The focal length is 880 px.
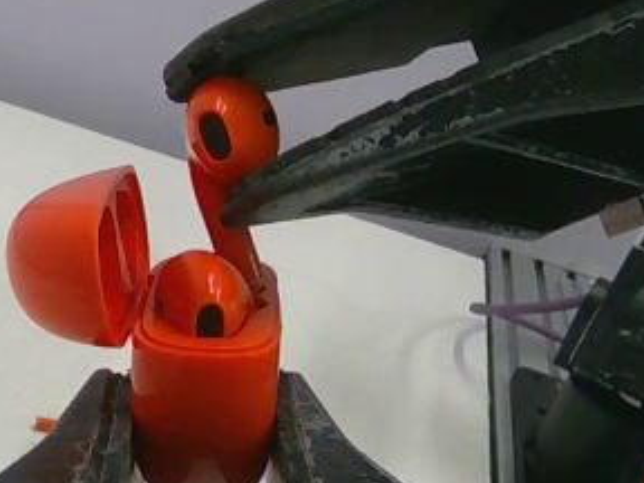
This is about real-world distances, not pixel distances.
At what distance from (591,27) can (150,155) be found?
67.1 centimetres

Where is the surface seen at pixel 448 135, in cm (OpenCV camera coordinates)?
(1.6, -1.4, 12.1)

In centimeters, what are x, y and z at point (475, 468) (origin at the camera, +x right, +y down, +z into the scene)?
(8.7, 13.1, 51.3)

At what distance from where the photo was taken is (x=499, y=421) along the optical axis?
558 mm

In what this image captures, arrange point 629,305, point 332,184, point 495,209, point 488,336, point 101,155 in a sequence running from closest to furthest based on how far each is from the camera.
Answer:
point 332,184
point 495,209
point 629,305
point 488,336
point 101,155

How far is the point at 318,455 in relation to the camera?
102 millimetres

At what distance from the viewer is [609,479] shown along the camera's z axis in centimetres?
49.5

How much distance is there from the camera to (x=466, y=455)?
0.521 m

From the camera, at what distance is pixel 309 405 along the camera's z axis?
12.2cm

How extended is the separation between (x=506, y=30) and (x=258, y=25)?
0.169 ft

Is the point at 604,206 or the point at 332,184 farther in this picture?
the point at 604,206

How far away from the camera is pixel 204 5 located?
2.503ft

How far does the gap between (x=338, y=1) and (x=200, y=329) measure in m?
0.048

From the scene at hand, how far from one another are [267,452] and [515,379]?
504 mm

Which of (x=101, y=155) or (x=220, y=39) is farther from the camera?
(x=101, y=155)

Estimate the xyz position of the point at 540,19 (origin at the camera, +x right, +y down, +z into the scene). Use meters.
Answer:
(0.035, -0.036, 0.151)

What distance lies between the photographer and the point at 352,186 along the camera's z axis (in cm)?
13.1

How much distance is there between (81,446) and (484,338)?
571 millimetres

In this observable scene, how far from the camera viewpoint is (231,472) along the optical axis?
0.118m

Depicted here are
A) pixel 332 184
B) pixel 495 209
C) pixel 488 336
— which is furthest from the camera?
pixel 488 336

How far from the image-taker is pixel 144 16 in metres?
0.772

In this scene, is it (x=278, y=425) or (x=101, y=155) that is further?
(x=101, y=155)

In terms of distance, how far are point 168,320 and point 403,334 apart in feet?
1.698
